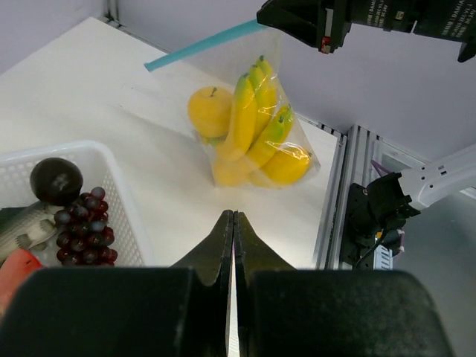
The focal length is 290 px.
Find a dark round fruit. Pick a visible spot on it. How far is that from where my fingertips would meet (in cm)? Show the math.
Where the fingertips would meet: pixel (235, 218), depth ≈ 14.9 cm
Dark round fruit: pixel (56, 181), depth ≈ 38.6 cm
Ahead = object depth - fingertip depth = 38.6 - 14.9 = 23.7 cm
Right of the fingertips ≈ -24.4 cm
Down from the fingertips ≈ -1.9 cm
Straight-line distance = sqrt(ahead^2 + right^2 + down^2) = sqrt(23.7^2 + (-24.4)^2 + (-1.9)^2) = 34.1 cm
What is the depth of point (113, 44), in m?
0.695
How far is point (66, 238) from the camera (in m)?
0.390
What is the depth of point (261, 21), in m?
0.316
